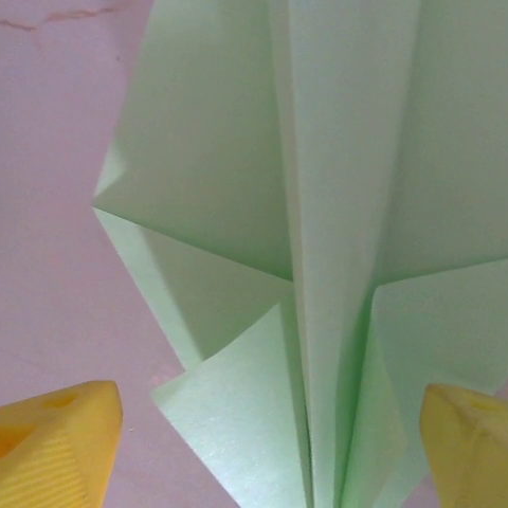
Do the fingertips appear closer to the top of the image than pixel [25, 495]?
yes

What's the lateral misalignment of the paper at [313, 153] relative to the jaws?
right 9 mm

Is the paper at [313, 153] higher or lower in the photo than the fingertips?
higher

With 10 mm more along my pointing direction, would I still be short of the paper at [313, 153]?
yes

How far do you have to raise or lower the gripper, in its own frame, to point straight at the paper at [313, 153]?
up 50 mm

